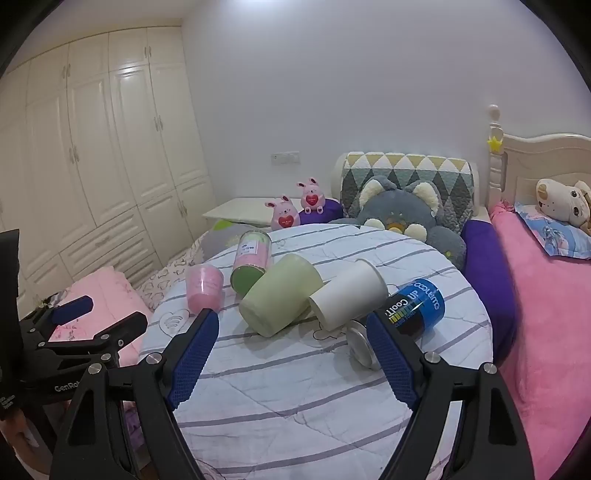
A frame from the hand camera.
In camera coordinates, the point at (451,181) has a depth of 31.0 inches.
Taking depth into account, the point at (451,181) and the point at (265,93) are 49.9 inches apart.
The point at (208,361) is at a depth of 10.5 inches.
